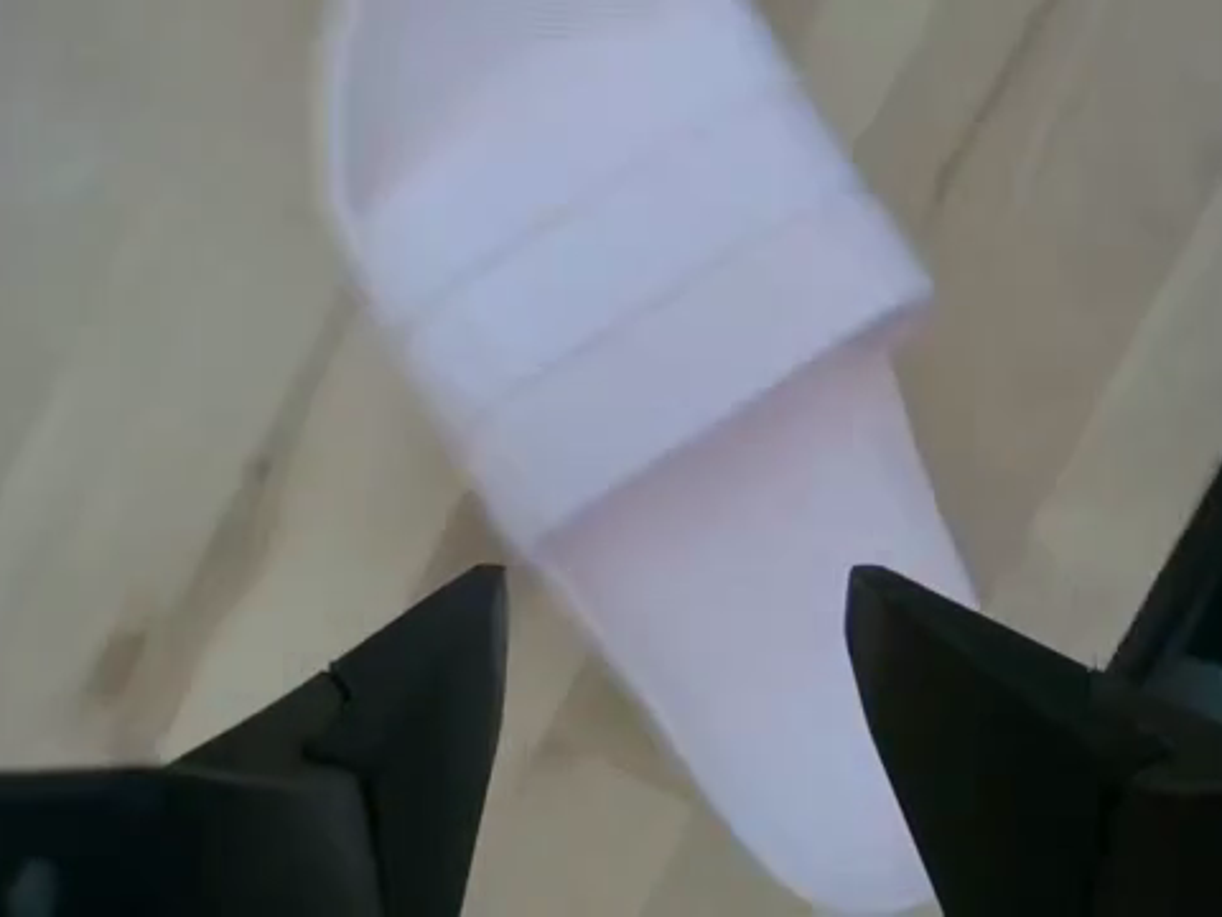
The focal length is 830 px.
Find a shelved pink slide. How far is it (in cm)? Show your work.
Position in the image: (640, 268)
Opposite edges: (502, 530), (927, 278)
Size in the image = √((927 - 502)² + (530 - 278)²) = 494 px
Real size ≈ 9.2 cm
Depth = focal length · real size / size in the image = 830 · 9.2 / 494 = 15.5 cm
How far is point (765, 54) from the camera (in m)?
0.149
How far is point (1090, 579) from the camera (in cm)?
23.6
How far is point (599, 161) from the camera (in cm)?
14.4
